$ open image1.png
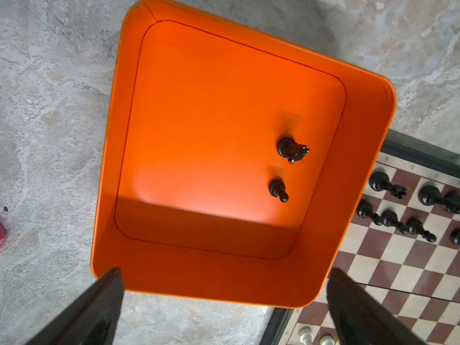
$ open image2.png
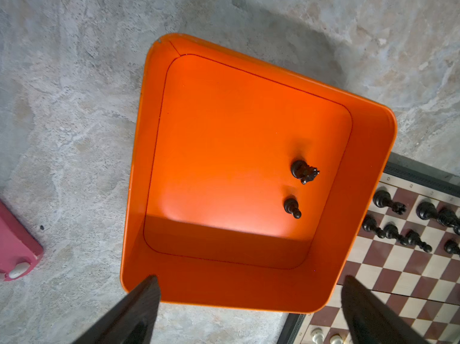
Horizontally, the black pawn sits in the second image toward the right.
